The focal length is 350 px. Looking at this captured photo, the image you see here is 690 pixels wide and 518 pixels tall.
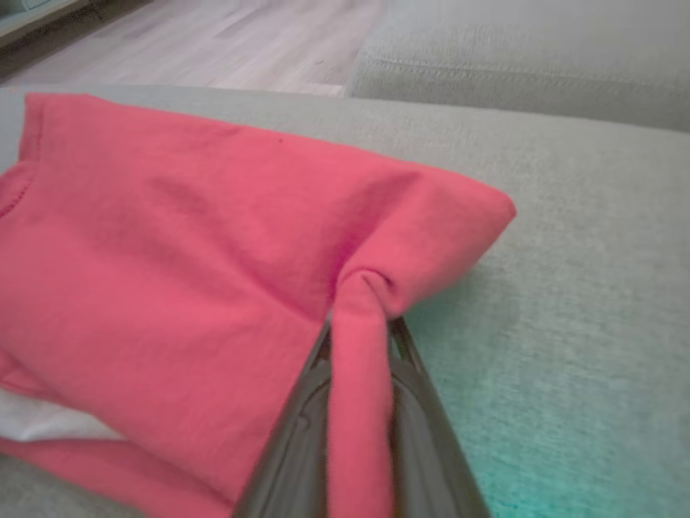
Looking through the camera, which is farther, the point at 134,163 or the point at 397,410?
the point at 134,163

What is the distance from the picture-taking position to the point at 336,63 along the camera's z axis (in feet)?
3.913

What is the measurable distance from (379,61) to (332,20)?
1.282 metres

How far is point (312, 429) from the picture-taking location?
0.063 meters

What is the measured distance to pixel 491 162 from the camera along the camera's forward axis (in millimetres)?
183

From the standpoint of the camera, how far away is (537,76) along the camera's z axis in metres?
0.342

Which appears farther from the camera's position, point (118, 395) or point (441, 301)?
point (441, 301)

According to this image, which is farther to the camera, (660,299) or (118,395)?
(660,299)

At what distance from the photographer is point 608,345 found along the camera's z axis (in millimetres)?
106

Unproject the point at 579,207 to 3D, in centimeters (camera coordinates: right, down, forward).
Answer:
(10.2, -2.2, 15.1)

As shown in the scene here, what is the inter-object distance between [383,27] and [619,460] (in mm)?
474

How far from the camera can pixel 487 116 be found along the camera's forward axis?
225 mm

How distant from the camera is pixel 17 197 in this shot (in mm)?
148

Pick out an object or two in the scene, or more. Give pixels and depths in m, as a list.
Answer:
- garment (172,252): 0.116 m

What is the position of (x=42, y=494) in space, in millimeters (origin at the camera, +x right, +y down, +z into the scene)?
(-92, 71, 101)

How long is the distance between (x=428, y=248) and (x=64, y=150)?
0.496ft

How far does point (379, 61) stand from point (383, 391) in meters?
0.416

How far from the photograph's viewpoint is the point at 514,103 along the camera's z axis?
35.4 centimetres
